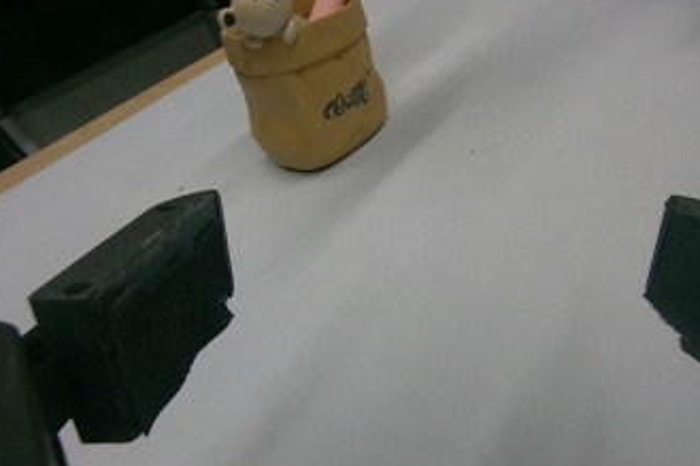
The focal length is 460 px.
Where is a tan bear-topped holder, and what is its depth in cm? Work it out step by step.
Location: (311, 79)
Edges: (248, 107), (373, 65)
Span in the image = sqrt((373 - 248)^2 + (107 - 65)^2) = 132 px
Real span ≈ 7.4 cm
Depth = focal length * real span / span in the image = 460 * 7.4 / 132 = 25.8 cm
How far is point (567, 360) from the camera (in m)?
0.16
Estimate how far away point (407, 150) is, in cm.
26.8
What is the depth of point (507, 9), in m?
0.40
